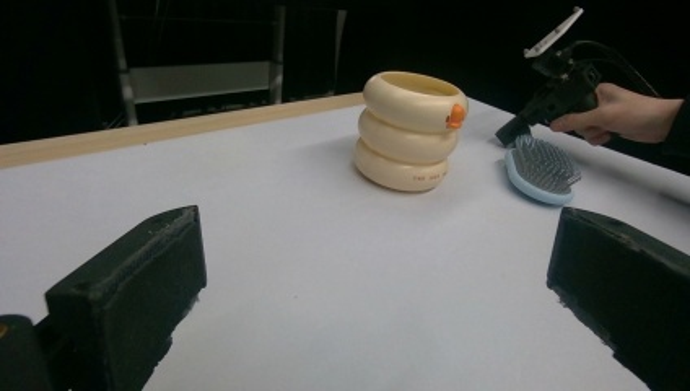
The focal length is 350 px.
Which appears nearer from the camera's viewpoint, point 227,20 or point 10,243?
point 10,243

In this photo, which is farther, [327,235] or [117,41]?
[117,41]

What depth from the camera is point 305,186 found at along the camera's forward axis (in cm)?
34.4

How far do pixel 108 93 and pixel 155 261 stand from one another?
5.452 feet

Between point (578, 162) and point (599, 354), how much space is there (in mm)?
365

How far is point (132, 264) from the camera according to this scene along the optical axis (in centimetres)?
6.0

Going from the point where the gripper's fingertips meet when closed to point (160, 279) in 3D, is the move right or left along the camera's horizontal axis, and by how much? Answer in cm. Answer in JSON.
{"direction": "left", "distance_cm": 4.5}

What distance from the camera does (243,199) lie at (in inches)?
12.16

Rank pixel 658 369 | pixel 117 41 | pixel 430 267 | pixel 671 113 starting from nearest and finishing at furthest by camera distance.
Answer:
pixel 658 369 → pixel 430 267 → pixel 671 113 → pixel 117 41

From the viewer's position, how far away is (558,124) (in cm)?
47.2

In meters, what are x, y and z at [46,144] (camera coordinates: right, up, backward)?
(-0.302, 0.052, -0.354)

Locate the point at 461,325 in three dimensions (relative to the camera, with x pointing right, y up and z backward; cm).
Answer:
(7.6, -8.5, -23.1)

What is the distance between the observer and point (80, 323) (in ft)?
0.171

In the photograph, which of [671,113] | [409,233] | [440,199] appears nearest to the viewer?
[409,233]

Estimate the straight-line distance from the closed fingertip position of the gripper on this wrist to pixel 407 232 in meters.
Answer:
0.200

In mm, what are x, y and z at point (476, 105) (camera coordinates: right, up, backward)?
(259, 179, -697)

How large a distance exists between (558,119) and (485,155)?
106 millimetres

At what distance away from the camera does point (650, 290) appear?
6.5 centimetres

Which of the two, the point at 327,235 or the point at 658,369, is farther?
the point at 327,235

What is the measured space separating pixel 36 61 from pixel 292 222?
126.7 centimetres

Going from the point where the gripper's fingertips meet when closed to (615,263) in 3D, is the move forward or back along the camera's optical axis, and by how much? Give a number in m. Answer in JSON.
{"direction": "back", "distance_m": 0.042}

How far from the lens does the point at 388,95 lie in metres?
0.317

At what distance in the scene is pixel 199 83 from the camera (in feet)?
5.367

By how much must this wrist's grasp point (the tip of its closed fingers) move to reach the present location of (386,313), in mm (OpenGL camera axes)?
(17, -69, -115)

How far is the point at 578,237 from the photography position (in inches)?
3.15

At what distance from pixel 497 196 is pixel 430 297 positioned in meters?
0.192

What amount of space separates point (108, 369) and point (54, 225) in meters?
0.254
